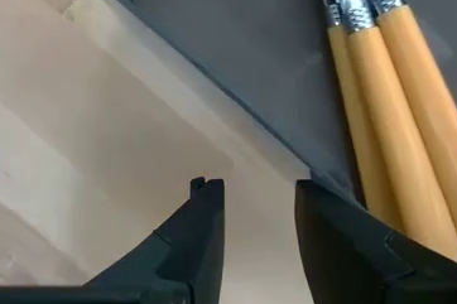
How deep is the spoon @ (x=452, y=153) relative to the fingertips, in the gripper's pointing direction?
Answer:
0.040 m
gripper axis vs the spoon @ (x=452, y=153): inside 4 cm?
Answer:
nope
